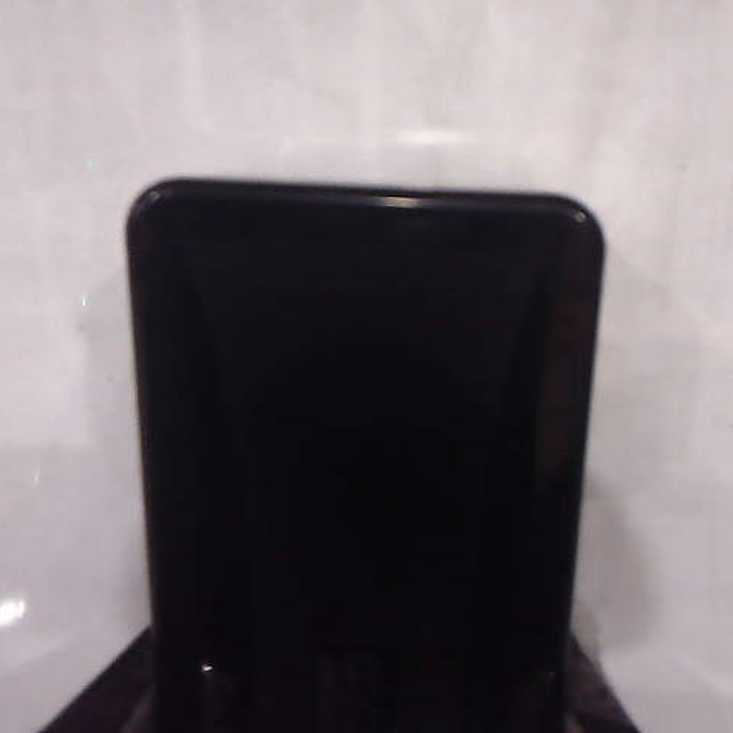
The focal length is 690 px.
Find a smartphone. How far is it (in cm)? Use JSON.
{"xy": [365, 359], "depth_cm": 8.0}
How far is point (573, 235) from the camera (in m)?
0.079
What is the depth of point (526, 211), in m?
0.078
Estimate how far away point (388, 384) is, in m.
0.081
